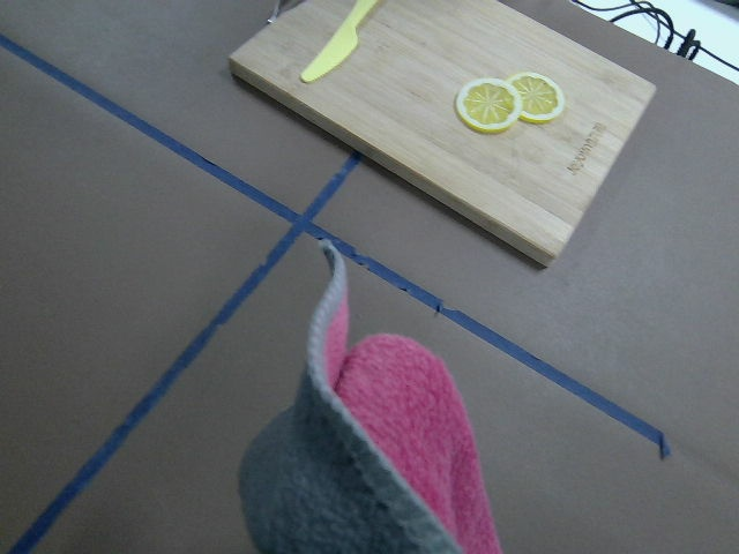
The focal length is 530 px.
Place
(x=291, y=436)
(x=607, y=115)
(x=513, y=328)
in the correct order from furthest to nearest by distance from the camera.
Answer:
(x=607, y=115), (x=513, y=328), (x=291, y=436)

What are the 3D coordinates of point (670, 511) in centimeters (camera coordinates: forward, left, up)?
(35.2, -19.8, -15.7)

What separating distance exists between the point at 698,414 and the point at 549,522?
142 mm

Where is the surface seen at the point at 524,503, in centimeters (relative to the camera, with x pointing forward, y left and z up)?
(34.4, -9.9, -14.7)

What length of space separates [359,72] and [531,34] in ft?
0.606

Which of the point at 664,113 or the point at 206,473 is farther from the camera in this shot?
the point at 664,113

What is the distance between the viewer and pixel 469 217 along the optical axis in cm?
43.5

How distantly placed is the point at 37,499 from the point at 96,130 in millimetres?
280

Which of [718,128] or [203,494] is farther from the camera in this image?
[718,128]

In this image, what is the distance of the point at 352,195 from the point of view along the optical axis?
1.430 ft

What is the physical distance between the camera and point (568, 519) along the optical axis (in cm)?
34.3

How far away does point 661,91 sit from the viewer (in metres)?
0.531

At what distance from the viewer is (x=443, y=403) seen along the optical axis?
0.574ft

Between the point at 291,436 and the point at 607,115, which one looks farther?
the point at 607,115

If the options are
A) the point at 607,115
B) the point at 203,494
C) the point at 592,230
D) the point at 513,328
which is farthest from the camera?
the point at 607,115

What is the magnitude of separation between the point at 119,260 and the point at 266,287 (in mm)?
108

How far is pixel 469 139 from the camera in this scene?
456mm

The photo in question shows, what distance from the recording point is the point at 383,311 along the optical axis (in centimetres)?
39.3

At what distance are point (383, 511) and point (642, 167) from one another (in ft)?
1.516

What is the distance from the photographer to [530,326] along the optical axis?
40.1 centimetres

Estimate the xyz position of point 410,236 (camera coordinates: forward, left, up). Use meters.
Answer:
(0.424, -0.031, 0.031)

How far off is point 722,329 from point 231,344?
37.5cm

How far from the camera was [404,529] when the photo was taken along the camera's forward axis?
117 millimetres
